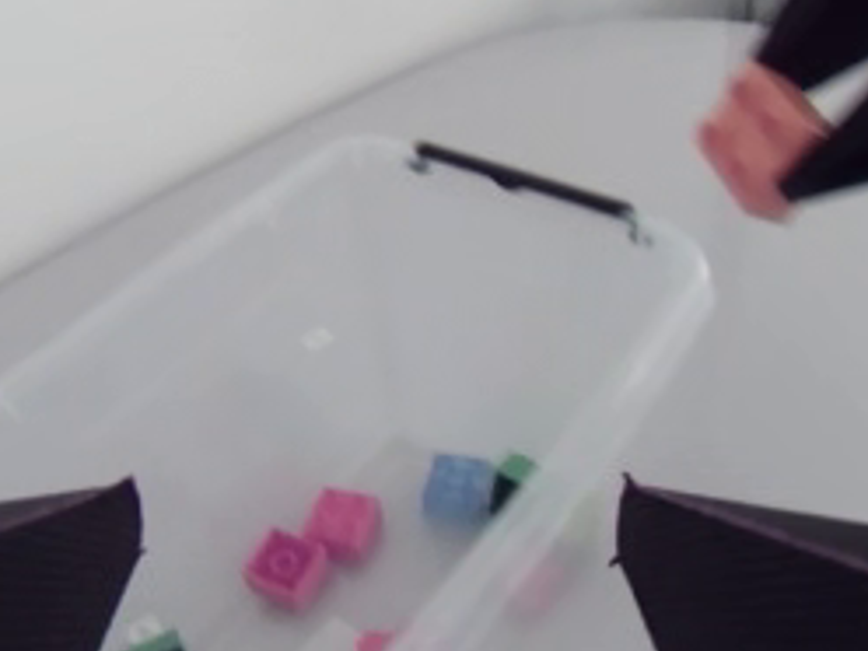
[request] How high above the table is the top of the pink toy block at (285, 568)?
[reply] Its top is 2.3 centimeters up.
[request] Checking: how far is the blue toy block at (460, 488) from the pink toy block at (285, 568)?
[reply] Close to 9.9 centimeters.
